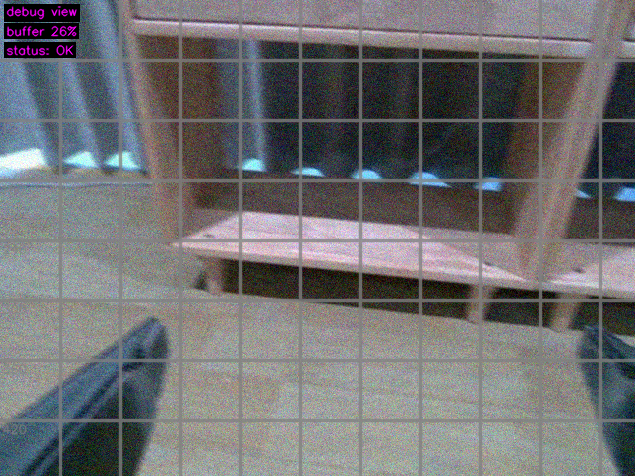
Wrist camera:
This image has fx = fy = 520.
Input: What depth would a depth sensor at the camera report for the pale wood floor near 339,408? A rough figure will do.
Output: 72 cm, roughly.
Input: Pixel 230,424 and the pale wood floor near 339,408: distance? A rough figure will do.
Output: I'd say 15 cm.
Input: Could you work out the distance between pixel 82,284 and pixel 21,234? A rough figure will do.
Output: Close to 24 cm.
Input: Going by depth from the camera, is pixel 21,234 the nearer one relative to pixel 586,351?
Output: no
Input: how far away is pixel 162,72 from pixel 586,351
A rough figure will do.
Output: About 75 cm.
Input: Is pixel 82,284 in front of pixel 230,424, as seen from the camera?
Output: no
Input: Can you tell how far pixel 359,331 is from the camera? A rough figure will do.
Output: Around 85 cm.
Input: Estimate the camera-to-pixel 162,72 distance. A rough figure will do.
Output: Roughly 74 cm from the viewpoint.
